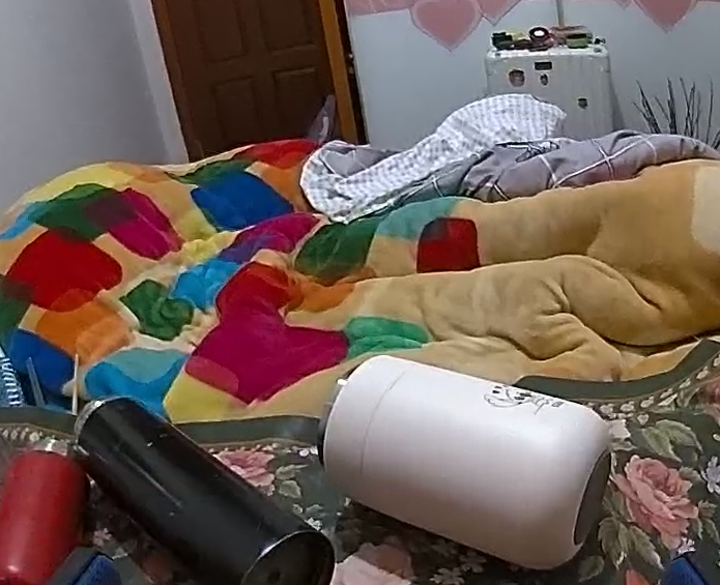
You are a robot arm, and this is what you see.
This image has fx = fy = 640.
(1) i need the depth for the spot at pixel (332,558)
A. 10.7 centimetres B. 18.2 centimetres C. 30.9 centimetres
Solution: C
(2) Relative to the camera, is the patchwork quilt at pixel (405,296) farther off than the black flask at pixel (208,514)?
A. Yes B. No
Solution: A
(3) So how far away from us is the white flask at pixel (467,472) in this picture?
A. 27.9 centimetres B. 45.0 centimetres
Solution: A
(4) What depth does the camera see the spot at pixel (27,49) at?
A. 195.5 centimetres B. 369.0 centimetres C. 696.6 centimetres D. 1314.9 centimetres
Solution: A
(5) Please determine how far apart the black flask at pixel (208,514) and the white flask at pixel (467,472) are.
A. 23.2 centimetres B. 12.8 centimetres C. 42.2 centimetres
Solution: B
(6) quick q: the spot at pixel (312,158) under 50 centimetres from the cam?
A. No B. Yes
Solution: A
